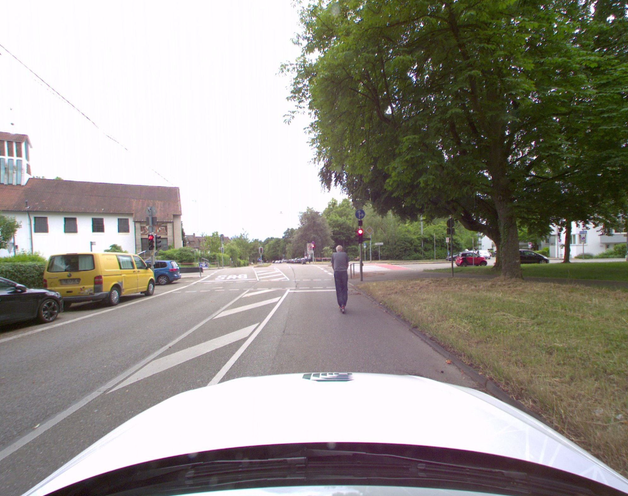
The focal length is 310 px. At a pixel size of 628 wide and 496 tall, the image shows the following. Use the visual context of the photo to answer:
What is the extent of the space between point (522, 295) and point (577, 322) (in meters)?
2.81

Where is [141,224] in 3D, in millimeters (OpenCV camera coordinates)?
(-26606, -3583, 48247)

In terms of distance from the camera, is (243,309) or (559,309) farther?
(243,309)

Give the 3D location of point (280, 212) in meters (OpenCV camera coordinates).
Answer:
(-3.64, -3.83, 34.28)

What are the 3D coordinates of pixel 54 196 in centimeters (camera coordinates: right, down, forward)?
(-3844, -743, 4684)

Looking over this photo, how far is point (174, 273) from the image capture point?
20422 millimetres

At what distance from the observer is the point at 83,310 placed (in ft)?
34.0

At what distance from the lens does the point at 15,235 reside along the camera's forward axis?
17653 millimetres

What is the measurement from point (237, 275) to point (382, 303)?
1935 centimetres

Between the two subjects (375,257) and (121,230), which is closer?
(375,257)

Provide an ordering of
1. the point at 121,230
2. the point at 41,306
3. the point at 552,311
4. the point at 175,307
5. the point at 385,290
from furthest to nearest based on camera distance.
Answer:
the point at 121,230, the point at 385,290, the point at 175,307, the point at 41,306, the point at 552,311

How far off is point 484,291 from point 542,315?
3.07m

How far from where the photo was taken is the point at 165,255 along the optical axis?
43373mm

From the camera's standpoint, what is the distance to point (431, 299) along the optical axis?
309 inches

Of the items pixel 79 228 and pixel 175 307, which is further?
pixel 79 228

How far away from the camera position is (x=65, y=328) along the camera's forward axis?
7527mm

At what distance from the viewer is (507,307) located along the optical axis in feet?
20.3

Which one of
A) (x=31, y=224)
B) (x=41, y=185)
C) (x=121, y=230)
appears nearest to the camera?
(x=31, y=224)

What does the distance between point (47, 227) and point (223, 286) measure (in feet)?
142

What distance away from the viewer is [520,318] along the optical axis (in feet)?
17.3

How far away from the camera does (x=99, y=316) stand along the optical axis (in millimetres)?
9102

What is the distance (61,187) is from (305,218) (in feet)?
128

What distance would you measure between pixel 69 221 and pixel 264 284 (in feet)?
182
